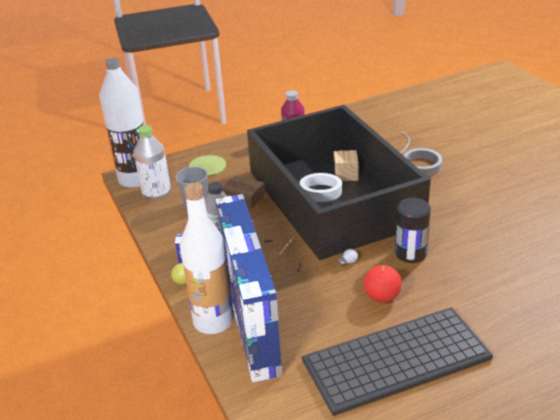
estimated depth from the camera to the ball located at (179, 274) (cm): 139
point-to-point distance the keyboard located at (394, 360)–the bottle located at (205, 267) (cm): 36
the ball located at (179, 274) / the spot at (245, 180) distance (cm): 35
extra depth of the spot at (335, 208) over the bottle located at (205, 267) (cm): 19
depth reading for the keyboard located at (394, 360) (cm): 121
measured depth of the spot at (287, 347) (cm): 127
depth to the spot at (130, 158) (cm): 167
